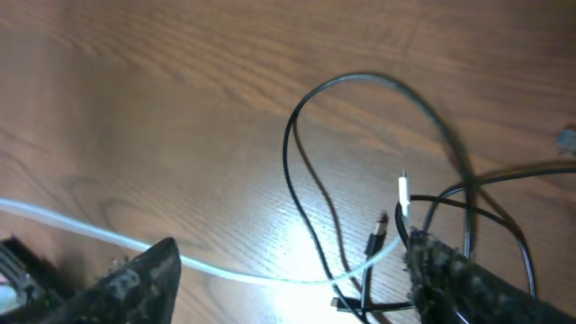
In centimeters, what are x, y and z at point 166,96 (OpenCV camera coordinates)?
(-15.4, -8.2, 37.5)

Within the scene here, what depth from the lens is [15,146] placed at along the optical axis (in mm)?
543

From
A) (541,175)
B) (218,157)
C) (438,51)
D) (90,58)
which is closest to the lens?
(541,175)

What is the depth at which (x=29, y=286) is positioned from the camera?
1.586ft

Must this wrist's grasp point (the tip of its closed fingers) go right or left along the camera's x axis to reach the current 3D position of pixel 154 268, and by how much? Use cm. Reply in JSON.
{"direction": "left", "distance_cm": 3.5}

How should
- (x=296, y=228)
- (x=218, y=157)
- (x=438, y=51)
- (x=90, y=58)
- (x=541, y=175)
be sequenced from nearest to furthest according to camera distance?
(x=541, y=175) → (x=438, y=51) → (x=296, y=228) → (x=218, y=157) → (x=90, y=58)

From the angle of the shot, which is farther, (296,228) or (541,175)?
(296,228)

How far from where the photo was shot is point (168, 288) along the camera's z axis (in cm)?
8.7

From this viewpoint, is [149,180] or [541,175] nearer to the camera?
[541,175]

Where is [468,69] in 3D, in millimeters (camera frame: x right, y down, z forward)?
(148, -74, 235)

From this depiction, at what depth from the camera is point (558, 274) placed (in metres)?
0.216

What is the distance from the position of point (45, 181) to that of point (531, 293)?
0.676 meters

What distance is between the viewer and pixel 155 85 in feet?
1.256

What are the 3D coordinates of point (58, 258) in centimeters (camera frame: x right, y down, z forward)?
(-39.2, 17.0, 50.1)

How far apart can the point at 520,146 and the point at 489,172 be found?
0.029 metres

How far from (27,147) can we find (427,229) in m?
0.658

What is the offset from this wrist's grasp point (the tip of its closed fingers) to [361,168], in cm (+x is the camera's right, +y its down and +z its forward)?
(7.2, -2.7, 18.0)

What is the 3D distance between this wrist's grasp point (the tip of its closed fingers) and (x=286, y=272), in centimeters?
23.5

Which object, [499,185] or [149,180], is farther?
[149,180]

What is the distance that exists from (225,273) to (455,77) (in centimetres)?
31.3

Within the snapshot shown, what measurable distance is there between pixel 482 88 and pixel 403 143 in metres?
0.073

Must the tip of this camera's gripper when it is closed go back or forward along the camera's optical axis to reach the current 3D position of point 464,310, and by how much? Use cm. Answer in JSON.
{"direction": "back", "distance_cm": 3.0}

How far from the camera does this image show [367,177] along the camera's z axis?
273 millimetres

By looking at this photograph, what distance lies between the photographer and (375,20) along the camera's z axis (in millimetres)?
263

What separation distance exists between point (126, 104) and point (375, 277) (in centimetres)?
38.5

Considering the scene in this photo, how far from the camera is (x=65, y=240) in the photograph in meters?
0.490

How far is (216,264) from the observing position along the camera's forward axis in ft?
1.162
